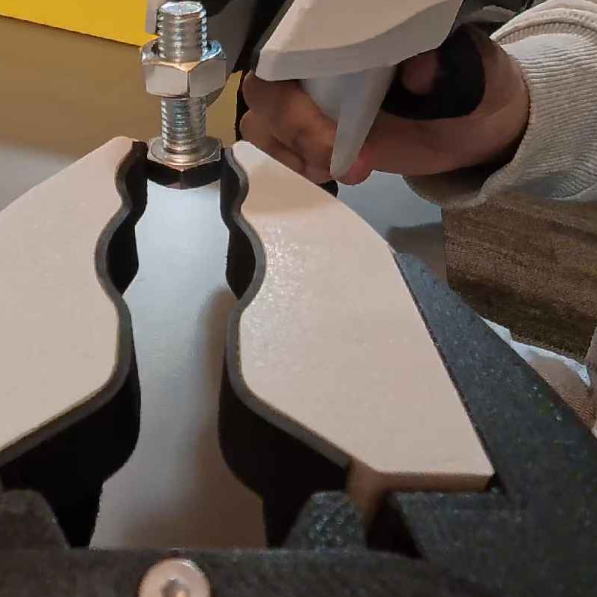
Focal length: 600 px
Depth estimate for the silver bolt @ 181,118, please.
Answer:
The silver bolt @ 181,118 lies at roughly 11.9 centimetres from the camera.
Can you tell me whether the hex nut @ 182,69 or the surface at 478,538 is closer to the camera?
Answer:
The hex nut @ 182,69 and the surface at 478,538 differ in depth, and the closer of them is the surface at 478,538.
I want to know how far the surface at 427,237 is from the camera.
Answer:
The distance from the camera to the surface at 427,237 comes out to 32.3 centimetres.
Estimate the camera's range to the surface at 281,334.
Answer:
From the look of it, the surface at 281,334 is 8.3 centimetres from the camera.
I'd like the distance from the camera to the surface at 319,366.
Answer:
The surface at 319,366 appears at a camera distance of 8.0 centimetres.
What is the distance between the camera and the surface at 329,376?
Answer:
The surface at 329,376 has a depth from the camera of 7.9 centimetres.
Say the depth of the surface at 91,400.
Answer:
The range from the camera to the surface at 91,400 is 7.1 centimetres.
